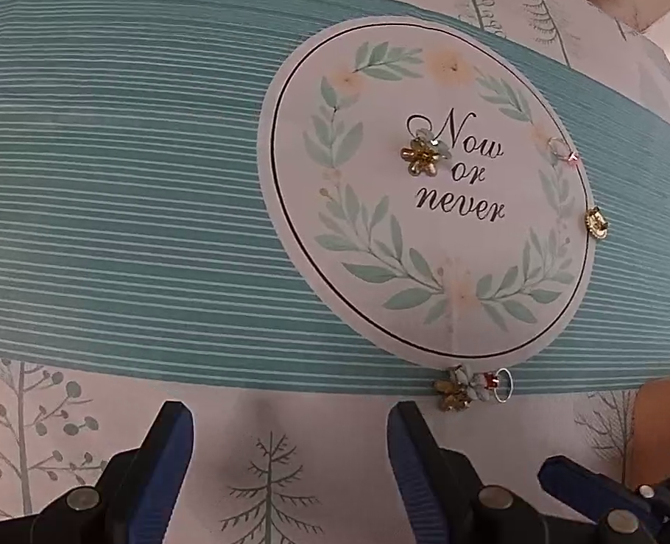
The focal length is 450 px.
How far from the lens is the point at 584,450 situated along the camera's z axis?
0.689 ft

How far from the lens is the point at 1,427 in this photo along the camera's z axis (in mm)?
137

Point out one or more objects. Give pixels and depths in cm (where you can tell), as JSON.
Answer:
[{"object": "desk", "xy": [82, 193], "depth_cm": 16.9}, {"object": "small pinkish ring", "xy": [562, 149]}]

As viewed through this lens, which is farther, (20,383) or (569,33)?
(569,33)

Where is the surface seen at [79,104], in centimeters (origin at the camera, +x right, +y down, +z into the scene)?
(-11.7, -8.0, 17.6)

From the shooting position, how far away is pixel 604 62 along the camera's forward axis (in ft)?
1.003

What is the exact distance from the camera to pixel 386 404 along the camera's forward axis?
0.185 m

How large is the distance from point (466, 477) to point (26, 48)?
26.3cm

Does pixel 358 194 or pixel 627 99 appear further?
pixel 627 99

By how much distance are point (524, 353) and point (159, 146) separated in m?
0.199

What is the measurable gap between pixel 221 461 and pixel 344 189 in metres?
0.128

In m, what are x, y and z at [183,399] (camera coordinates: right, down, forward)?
(-0.058, 0.049, 0.162)

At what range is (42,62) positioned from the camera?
17.5 centimetres

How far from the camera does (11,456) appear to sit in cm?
13.5

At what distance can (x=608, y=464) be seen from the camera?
0.701 feet

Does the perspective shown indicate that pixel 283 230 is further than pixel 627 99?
No

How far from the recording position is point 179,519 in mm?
150

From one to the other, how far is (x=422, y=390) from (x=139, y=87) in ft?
0.625
